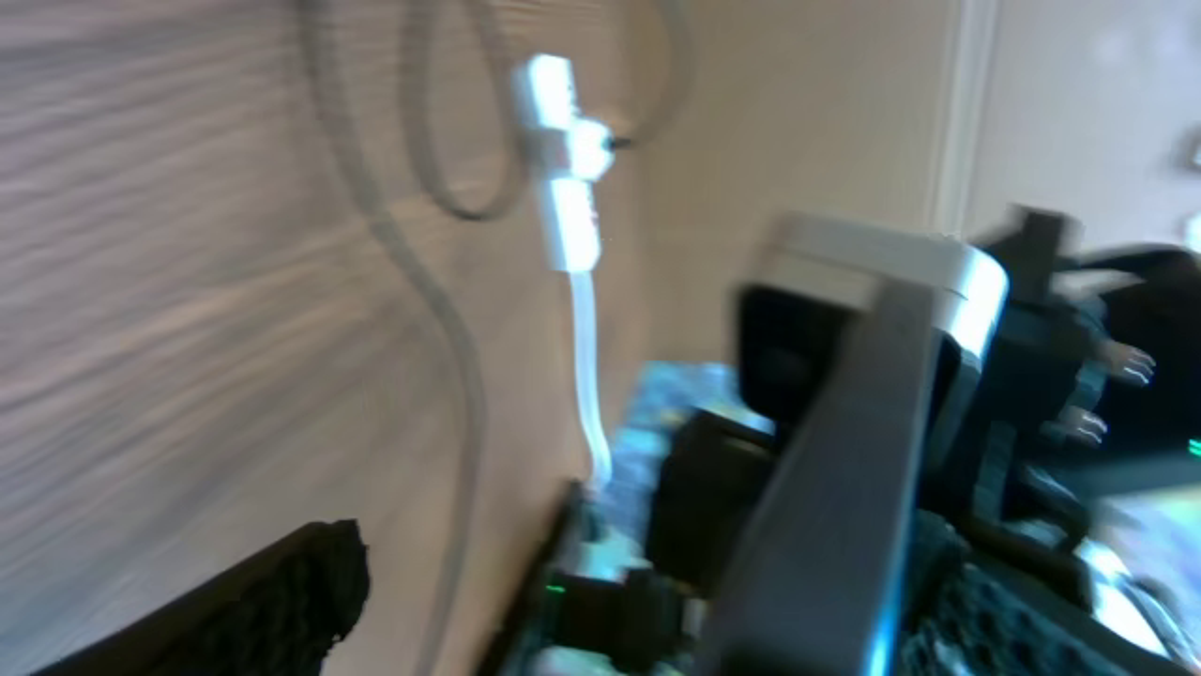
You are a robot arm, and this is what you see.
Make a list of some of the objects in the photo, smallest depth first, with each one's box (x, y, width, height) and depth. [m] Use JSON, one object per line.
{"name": "white power strip", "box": [514, 54, 100, 440], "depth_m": 0.551}
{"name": "white power cable", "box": [569, 270, 43, 224], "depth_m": 0.704}

